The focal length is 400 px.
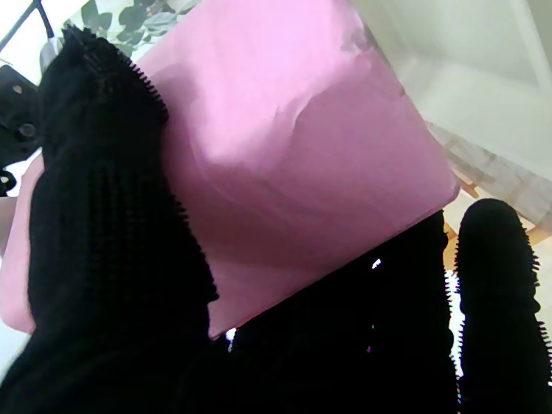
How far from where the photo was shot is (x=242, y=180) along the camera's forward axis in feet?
0.289

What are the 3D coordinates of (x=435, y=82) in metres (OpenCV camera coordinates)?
(0.132, -0.103, 0.326)

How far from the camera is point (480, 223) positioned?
4.15 inches

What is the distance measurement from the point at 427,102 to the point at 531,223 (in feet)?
0.766

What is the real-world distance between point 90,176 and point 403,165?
6.1 centimetres

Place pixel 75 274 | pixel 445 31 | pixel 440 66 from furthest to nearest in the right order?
pixel 440 66 > pixel 445 31 > pixel 75 274

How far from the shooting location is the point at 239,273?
0.332 ft

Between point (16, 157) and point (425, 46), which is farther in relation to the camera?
point (425, 46)

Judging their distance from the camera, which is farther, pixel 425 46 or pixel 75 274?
pixel 425 46

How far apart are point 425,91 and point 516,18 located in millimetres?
192

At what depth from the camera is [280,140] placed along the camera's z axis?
0.083 meters

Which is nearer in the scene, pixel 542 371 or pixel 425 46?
pixel 542 371

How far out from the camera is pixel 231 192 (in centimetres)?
9.0

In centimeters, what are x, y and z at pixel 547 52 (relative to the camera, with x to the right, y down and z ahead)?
(10.8, -6.2, 15.1)

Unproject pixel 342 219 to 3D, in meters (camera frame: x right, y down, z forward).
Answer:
(0.016, 0.003, 0.094)

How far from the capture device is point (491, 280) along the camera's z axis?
0.102 meters

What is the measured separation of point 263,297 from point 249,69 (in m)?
0.056

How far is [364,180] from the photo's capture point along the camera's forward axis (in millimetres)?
89

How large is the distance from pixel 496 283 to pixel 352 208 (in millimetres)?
46

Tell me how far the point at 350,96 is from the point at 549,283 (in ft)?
1.430

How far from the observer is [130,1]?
105.8 cm

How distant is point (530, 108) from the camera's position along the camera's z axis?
0.785 feet

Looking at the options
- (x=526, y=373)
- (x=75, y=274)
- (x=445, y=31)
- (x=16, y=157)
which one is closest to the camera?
(x=75, y=274)
